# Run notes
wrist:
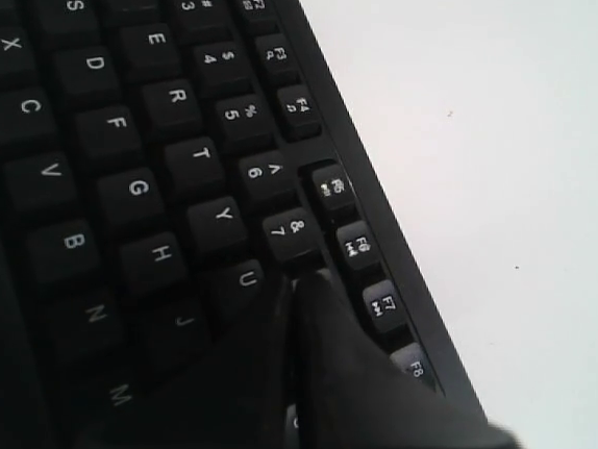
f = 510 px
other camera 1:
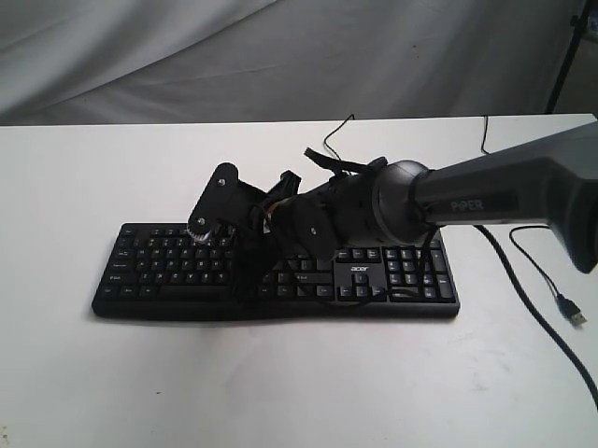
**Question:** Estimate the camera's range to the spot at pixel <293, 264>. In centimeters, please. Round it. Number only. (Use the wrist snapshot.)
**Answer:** 15

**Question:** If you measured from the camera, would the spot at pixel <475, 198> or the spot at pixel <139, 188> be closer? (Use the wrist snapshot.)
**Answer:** spot at pixel <139, 188>

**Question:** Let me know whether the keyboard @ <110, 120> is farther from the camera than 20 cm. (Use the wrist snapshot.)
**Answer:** Nope

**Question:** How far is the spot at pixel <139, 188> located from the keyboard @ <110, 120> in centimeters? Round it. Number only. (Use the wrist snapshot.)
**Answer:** 2

